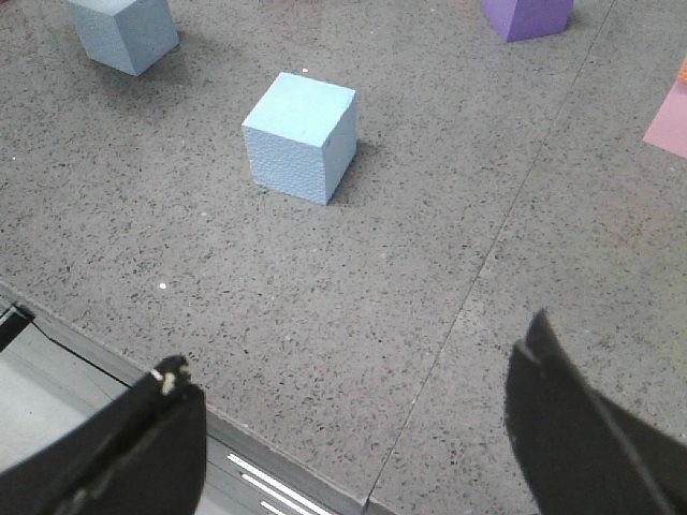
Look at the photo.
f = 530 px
Is the spot at (678, 98) more than 90 centimeters from where the picture was taken?
no

How far apart, point to point, are the spot at (334, 113) and the spot at (537, 108)? Roughly is fine.
19 centimeters

Do you think the spot at (246, 107) or the spot at (175, 428) is closer to the camera?
the spot at (175, 428)

Could you estimate how far the spot at (140, 340) is from the camera? Roughly is fine.
33 centimeters

Please compute the straight-line distance between the spot at (246, 107) and the spot at (175, 428). Roughly is fine.
39 centimeters

Is the spot at (169, 130) further back in the scene than the spot at (334, 113)?
yes

From the camera, how far is the spot at (537, 108)? Roughly is fine.
45 centimeters

Q: distance between the spot at (678, 98) and the spot at (140, 340)? Roughly is fine.
41 centimeters

